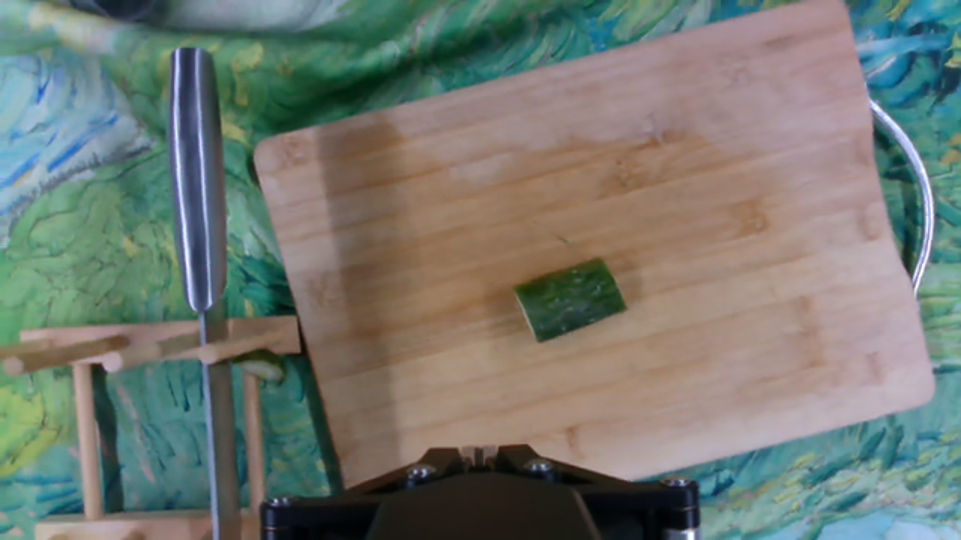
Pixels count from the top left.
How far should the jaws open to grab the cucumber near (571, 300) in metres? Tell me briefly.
0.032 metres
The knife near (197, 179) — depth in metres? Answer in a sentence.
I'd estimate 0.298 metres.
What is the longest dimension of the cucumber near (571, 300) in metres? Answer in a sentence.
I'd say 0.051 metres.
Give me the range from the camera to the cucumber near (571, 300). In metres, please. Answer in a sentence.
The camera is 0.361 metres from the cucumber near (571, 300).
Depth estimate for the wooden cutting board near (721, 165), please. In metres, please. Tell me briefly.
Depth: 0.376 metres.
